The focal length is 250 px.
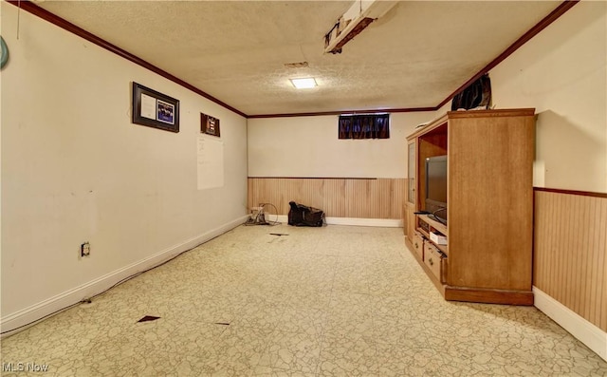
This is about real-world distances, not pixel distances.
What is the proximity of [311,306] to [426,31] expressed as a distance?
2.57m

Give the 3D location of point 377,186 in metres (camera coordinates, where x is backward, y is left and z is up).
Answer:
(-5.21, -1.50, 0.04)

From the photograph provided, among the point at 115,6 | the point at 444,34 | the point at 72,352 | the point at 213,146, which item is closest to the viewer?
the point at 72,352

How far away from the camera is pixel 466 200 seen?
221 cm

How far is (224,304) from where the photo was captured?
2.14m

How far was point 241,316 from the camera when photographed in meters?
1.96

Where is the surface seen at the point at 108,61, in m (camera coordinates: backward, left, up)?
(-2.44, 1.87, 1.22)

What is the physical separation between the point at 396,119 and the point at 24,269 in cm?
544

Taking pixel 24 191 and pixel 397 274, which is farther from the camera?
pixel 397 274

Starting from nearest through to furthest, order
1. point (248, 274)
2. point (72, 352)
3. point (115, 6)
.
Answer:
point (72, 352) → point (115, 6) → point (248, 274)

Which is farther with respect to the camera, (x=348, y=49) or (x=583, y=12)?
(x=348, y=49)

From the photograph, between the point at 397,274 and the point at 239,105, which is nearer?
the point at 397,274

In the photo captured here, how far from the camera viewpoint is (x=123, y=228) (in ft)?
8.60

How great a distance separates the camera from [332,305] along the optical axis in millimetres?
2131

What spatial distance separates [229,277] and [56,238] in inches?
57.3

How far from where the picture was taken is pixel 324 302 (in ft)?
7.14

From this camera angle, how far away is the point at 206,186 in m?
4.05

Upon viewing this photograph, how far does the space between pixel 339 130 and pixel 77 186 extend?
170 inches

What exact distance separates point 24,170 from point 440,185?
11.8 ft

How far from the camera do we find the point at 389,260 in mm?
3199

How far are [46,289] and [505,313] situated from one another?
141 inches

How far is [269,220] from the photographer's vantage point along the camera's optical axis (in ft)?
18.5

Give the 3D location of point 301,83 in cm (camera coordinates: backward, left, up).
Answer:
(-354, 3, 146)
